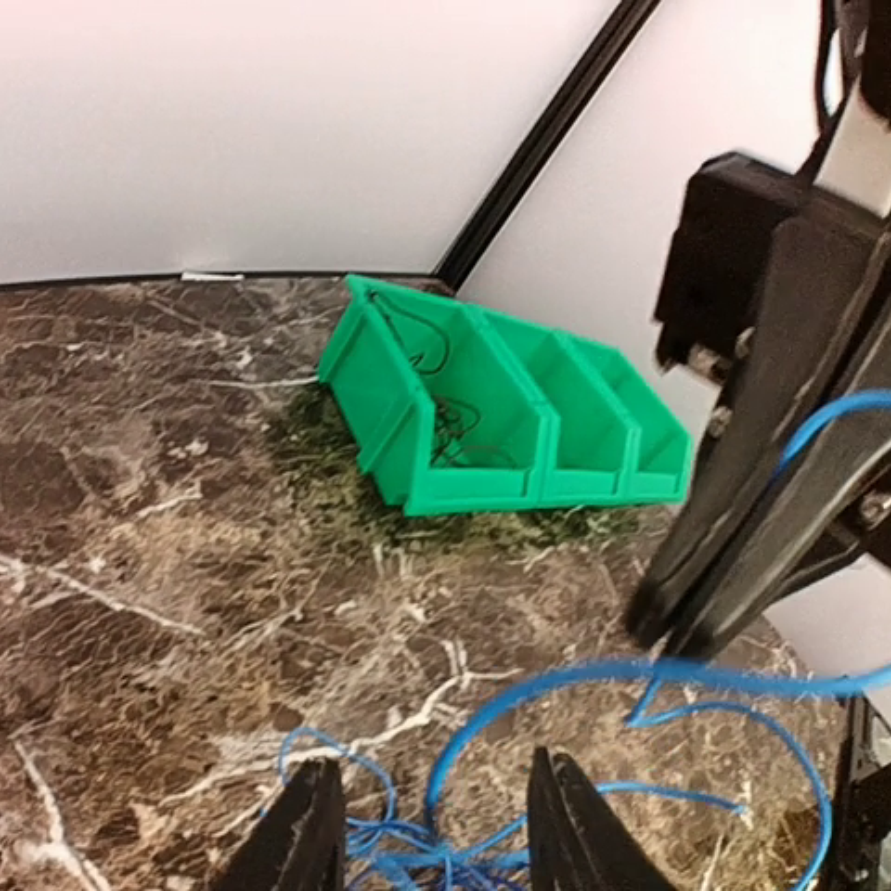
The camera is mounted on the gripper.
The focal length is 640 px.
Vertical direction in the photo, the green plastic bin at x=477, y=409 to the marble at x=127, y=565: down.
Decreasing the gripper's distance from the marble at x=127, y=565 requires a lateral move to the left.
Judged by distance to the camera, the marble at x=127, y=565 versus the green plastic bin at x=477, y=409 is closer.
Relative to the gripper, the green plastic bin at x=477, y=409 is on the right.
